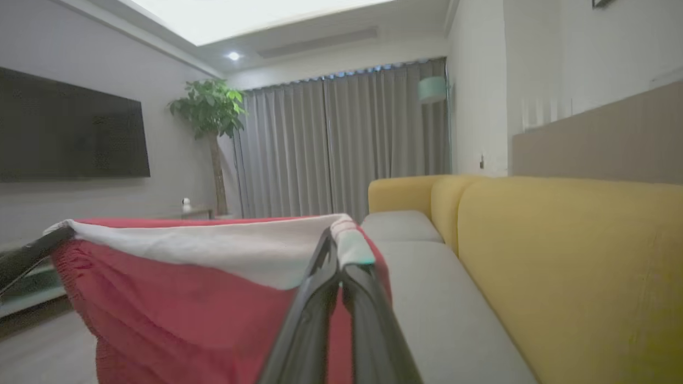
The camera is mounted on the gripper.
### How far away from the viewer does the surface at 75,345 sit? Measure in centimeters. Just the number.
121.7

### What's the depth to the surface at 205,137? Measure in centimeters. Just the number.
344.3

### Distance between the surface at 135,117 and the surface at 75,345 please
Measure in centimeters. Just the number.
198.4

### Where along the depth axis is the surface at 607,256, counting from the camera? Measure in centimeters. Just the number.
37.0

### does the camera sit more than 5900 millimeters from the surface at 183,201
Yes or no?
no

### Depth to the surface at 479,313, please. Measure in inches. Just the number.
27.0

